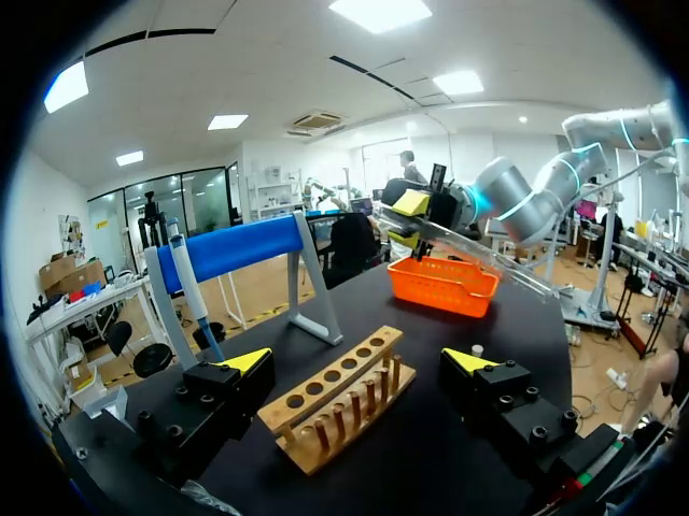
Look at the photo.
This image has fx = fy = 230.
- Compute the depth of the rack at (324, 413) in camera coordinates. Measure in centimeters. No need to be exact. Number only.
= 28
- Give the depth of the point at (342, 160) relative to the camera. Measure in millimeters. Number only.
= 5740
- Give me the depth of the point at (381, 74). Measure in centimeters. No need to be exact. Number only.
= 204
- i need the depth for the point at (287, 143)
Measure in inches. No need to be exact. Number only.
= 179
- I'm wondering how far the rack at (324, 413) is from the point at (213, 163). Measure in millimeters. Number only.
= 6143
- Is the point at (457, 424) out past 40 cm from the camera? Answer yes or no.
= no
